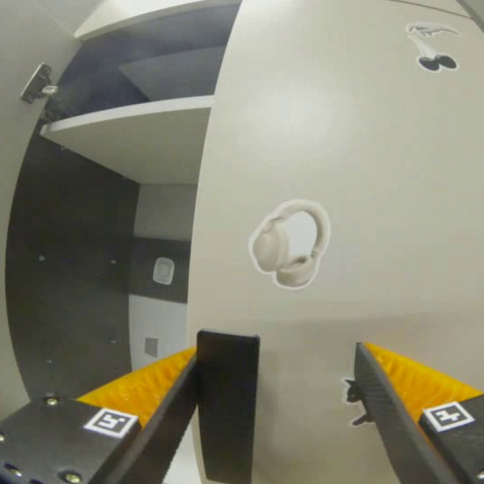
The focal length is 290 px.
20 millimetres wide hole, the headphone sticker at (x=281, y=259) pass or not no
